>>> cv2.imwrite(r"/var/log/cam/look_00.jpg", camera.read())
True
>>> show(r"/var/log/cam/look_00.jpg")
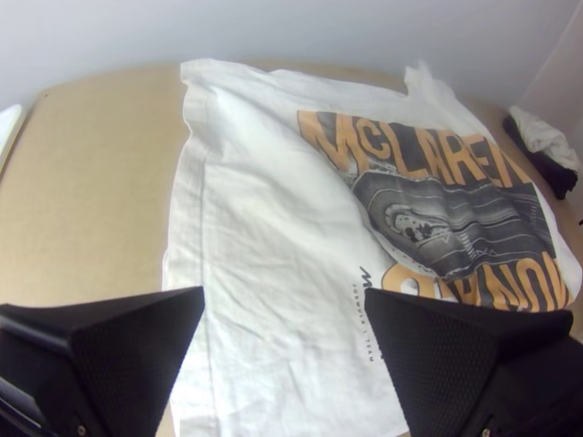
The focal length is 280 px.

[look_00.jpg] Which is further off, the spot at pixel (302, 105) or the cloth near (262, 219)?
The spot at pixel (302, 105)
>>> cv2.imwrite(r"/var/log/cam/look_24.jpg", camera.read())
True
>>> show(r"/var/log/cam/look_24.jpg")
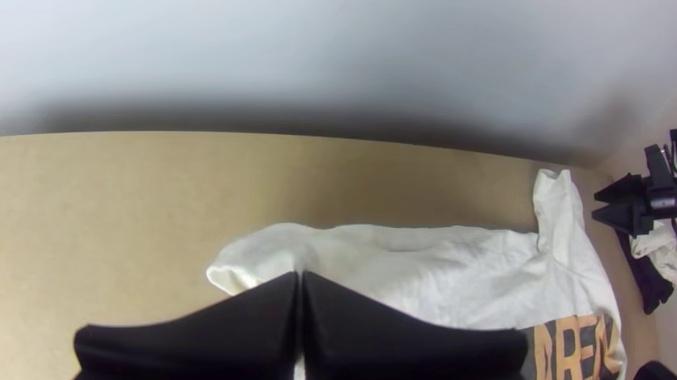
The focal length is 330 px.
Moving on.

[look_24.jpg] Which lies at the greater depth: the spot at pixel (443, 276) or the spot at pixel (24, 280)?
The spot at pixel (443, 276)
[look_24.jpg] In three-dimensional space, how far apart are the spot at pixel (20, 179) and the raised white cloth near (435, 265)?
382 mm
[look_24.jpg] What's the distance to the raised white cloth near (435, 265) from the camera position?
275 mm
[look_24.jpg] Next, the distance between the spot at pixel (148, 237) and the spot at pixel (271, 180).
114 mm
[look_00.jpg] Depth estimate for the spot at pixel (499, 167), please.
381 mm
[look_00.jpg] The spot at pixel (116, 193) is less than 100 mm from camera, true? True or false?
False
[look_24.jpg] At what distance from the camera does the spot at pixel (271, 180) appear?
278 mm
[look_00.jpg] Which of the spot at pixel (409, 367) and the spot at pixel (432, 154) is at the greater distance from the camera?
The spot at pixel (432, 154)
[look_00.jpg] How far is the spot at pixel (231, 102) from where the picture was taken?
315 mm
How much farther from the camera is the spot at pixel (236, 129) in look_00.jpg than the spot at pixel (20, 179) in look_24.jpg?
124 mm
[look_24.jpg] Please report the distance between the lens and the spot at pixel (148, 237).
214 mm
